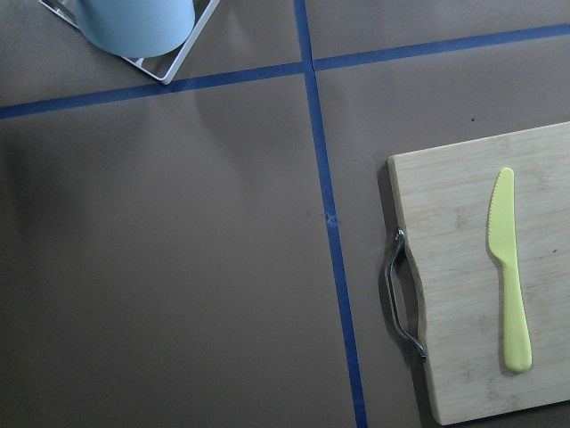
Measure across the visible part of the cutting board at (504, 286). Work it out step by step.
True size: about 23.4 cm
Endpoints: (478, 140), (526, 408)
Apparent size = sqrt((526 - 478)^2 + (408 - 140)^2) = 272 px
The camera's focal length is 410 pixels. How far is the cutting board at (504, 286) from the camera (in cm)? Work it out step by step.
Distance = focal length * true size / apparent size = 410 * 23.4 / 272 = 35.3 cm
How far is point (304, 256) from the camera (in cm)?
36.1
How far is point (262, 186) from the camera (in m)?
0.359
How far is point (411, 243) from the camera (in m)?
0.350
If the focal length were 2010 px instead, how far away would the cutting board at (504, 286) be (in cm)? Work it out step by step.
Distance = focal length * true size / apparent size = 2010 * 23.4 / 272 = 172.9 cm
